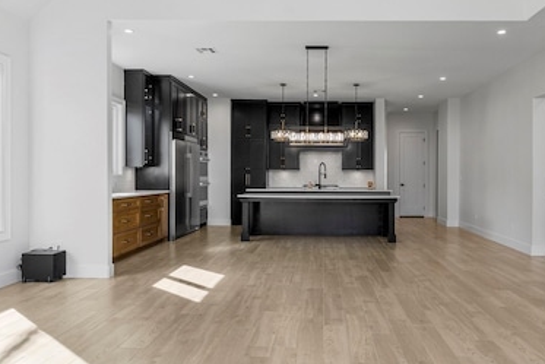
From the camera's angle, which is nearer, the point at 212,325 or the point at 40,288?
the point at 212,325

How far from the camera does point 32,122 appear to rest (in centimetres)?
551

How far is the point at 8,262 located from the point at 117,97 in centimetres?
346

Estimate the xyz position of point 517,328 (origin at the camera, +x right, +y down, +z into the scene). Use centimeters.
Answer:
(179, 106, 333)

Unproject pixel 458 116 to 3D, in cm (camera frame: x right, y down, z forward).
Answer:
(406, -144, 1009)

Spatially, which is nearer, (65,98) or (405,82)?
(65,98)

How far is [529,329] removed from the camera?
3295 millimetres

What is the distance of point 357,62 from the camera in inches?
273

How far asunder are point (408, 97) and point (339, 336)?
770 cm

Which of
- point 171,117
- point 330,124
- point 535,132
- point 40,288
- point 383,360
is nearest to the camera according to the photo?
point 383,360

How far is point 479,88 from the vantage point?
8.72 metres

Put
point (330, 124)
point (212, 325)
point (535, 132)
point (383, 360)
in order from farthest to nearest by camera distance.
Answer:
point (330, 124)
point (535, 132)
point (212, 325)
point (383, 360)

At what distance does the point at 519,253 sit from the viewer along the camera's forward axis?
6.57 metres

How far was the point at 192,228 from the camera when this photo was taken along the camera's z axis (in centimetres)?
936

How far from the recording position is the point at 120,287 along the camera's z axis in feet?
16.3

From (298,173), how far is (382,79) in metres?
3.66

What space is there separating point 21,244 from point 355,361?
4095 mm

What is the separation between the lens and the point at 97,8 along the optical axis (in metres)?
5.40

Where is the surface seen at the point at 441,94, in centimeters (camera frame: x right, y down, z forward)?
(350, -180, 953)

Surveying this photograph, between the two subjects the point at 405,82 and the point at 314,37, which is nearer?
the point at 314,37

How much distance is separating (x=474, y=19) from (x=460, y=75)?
2940 millimetres

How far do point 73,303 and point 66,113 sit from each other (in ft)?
7.11

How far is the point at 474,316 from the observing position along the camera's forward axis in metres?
3.63
